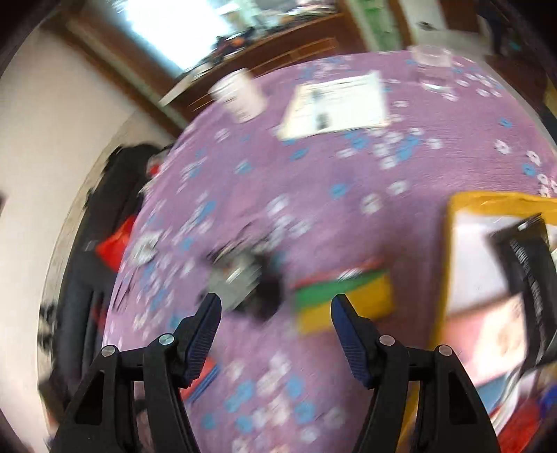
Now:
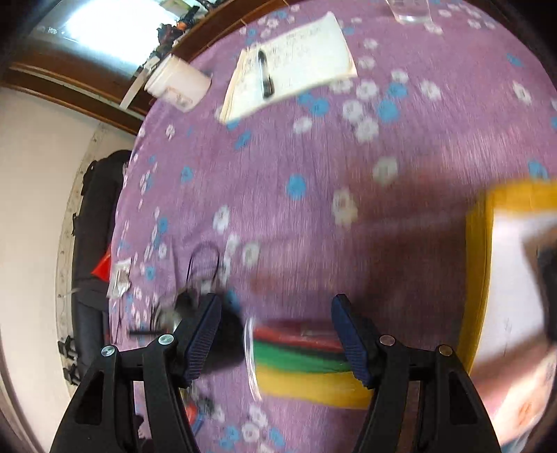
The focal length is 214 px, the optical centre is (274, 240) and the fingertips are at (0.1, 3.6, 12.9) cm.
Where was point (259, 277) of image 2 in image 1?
[302, 246]
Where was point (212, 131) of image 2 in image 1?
[269, 142]
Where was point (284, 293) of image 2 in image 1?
[320, 257]
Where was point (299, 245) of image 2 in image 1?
[335, 226]
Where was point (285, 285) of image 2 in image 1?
[321, 252]
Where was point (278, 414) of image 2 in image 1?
[303, 357]
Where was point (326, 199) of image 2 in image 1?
[356, 201]
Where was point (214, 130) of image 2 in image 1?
[271, 142]
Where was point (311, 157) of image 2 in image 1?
[349, 174]
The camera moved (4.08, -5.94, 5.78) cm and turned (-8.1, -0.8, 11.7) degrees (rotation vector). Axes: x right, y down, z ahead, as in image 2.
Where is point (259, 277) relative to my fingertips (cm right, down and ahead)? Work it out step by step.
In image 1: (302, 246)
Lens distortion: small
Without the rotation = (302, 246) rotated by (8.1, 0.8, -11.7) degrees = (303, 210)
Shift in y = 210 - 277 = -67 px
Pixels from centre = 210 - 240 = -30 px
Depth = (focal length * move down - pixels from centre * move ahead) / shift = (214 * (-5.94) - (-30) * 5.78) / (-67) = (-1271.16 - (-173.4)) / (-67) = -1097.76 / (-67) = 16.4 cm
Right of the camera = (x - centre x) * depth / focal length = (259 - 274) * 16.4 / 214 = -1.1 cm
Down from the camera = (y - centre y) * depth / focal length = (277 - 240) * 16.4 / 214 = 2.8 cm
Offset = (right, down, depth) - fingertips = (-1.1, 2.8, 16.4) - (0.1, 3.6, 12.9) = (-1.2, -0.8, 3.5) cm
Between the fingers? no
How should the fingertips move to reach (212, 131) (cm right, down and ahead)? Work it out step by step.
In image 1: (269, 142)
Lens distortion: too large to triangulate
Depth by eye: about 25.3 cm
Right of the camera: about -8.4 cm
Down from the camera: about -14.8 cm
Offset = (right, down, depth) - fingertips = (-8.4, -14.8, 25.3) - (0.1, 3.6, 12.9) = (-8.5, -18.4, 12.4) cm
Between the fingers? no
